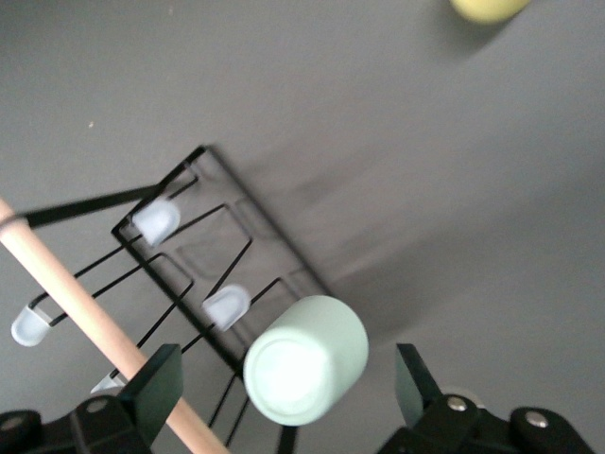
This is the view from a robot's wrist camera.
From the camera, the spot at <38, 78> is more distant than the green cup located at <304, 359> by 5.1 inches.
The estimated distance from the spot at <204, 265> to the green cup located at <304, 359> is 7.4 inches.
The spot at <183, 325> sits 15.0 inches from the camera.
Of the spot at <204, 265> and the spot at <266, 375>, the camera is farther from the spot at <204, 265>.
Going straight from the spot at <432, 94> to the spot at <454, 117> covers 1.1 inches.
